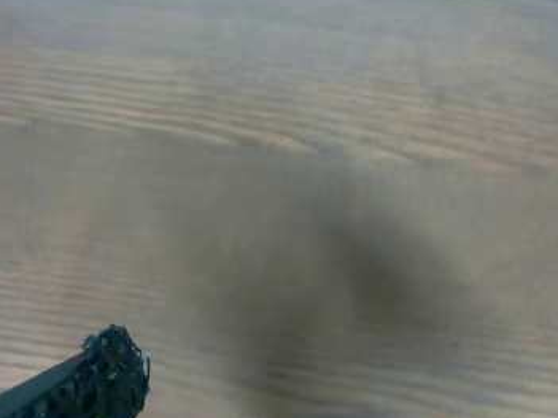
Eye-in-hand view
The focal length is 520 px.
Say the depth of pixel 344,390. Approximately 12.1 in.
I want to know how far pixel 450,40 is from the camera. Approximately 17.7 in.
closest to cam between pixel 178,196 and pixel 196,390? Pixel 196,390.
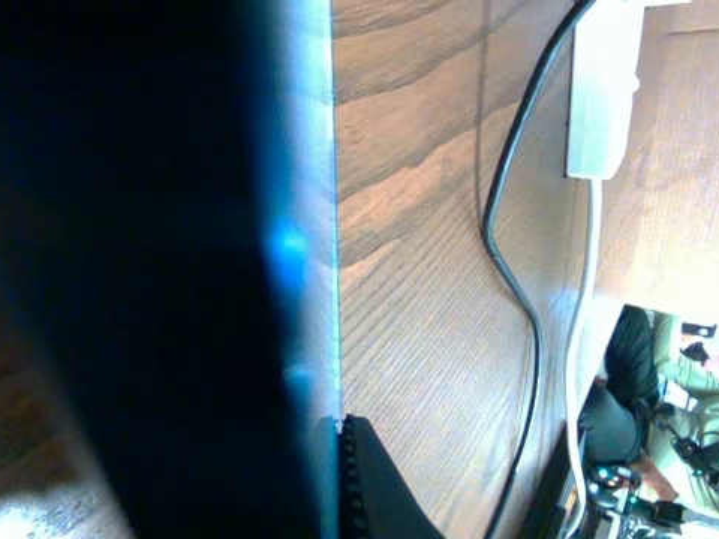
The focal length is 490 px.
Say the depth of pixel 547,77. Approximately 9.9 in.
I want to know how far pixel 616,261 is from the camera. Approximately 24.7 in.
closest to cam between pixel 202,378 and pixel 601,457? Pixel 202,378.
